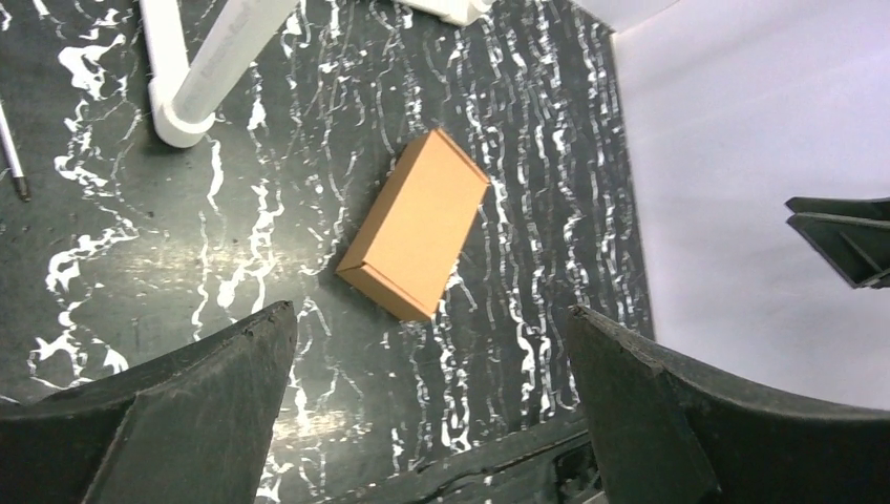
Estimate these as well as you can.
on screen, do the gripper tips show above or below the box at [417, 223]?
In the picture, the gripper tips are below the box at [417, 223].
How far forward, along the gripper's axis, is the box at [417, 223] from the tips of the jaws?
227 mm ahead.
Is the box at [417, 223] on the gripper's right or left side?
Hmm, left.
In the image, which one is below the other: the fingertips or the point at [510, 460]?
In the image, the point at [510, 460] is below the fingertips.
